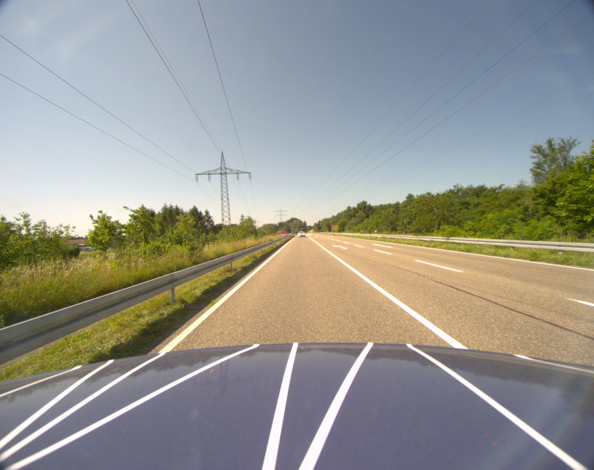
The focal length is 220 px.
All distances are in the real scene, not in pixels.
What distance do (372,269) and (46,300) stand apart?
9.67m

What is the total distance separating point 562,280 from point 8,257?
2365 centimetres

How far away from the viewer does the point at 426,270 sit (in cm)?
847

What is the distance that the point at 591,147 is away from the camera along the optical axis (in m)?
11.9

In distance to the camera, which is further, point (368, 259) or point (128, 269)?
point (368, 259)

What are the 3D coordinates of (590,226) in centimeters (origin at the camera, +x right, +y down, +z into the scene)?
(1553, -45, 1177)

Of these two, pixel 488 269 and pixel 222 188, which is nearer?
pixel 488 269

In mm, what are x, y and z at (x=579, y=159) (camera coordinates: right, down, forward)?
(16242, -4325, 12779)

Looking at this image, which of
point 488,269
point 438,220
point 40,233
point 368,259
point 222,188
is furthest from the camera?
point 222,188

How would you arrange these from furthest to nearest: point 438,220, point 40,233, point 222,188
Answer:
point 222,188 > point 438,220 > point 40,233

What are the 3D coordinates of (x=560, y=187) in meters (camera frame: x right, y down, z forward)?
(18.90, -3.43, 15.91)

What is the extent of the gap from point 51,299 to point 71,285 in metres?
0.98

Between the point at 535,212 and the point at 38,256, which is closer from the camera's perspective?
the point at 38,256

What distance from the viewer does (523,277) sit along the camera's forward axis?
6.90 metres

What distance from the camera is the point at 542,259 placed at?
8858 millimetres

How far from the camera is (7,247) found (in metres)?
11.4

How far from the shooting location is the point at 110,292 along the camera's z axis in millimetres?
7095

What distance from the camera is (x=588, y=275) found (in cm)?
679

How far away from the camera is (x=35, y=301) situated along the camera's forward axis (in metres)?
5.02

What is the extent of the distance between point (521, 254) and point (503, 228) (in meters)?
7.71

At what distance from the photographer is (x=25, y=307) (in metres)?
4.92

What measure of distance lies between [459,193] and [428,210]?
3189 centimetres

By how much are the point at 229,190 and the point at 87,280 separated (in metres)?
57.1
